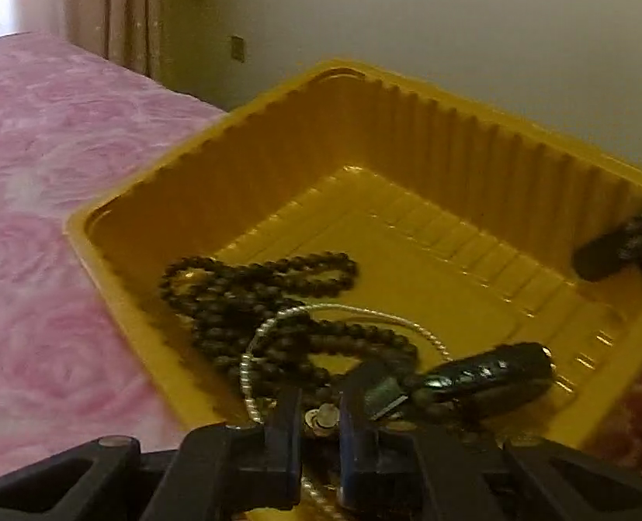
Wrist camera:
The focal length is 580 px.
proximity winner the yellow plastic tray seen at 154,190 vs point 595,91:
the yellow plastic tray seen at 154,190
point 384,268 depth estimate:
300 millimetres
